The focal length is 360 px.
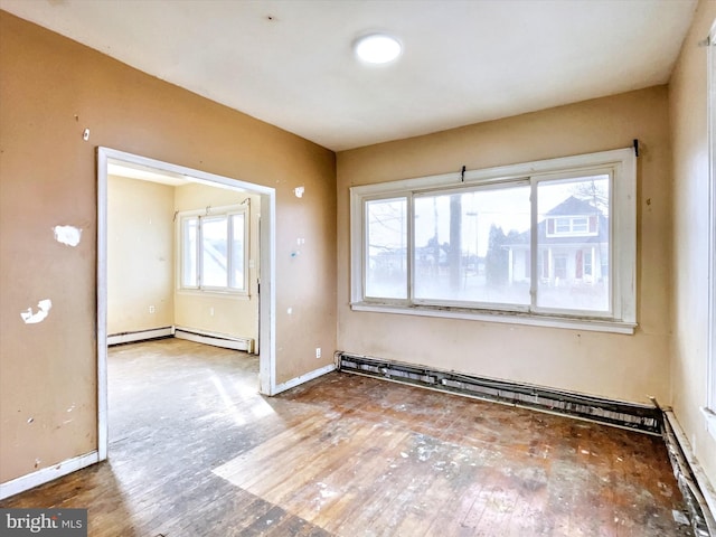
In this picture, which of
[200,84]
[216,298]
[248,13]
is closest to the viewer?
[248,13]

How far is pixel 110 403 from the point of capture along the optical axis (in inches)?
133

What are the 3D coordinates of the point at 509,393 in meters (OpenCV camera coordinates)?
(1.44, 1.18, 3.39)

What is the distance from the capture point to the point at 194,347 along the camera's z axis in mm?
5652

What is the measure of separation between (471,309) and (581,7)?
2.50m

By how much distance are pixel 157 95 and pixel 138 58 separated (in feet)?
0.92

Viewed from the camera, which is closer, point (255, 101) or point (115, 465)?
point (115, 465)

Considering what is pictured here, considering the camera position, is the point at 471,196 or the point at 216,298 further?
the point at 216,298

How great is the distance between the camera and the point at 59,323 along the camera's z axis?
2203mm

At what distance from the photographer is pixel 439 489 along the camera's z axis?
209cm

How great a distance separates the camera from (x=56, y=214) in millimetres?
2182

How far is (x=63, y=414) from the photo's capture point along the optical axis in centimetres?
221

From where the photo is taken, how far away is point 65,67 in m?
2.21

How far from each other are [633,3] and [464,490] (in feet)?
9.33

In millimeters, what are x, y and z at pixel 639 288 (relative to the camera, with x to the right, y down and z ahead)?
(2243, 156, 2844)

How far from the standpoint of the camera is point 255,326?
5348 millimetres

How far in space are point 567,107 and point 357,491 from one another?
342 centimetres

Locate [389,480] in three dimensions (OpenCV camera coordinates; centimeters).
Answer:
(19, 130, 218)

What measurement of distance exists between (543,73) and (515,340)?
226 cm

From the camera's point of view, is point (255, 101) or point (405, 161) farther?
point (405, 161)

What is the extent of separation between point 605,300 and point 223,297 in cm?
505

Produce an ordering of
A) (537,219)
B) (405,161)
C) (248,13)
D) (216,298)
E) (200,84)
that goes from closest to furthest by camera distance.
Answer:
(248,13) → (200,84) → (537,219) → (405,161) → (216,298)

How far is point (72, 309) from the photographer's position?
88.8 inches
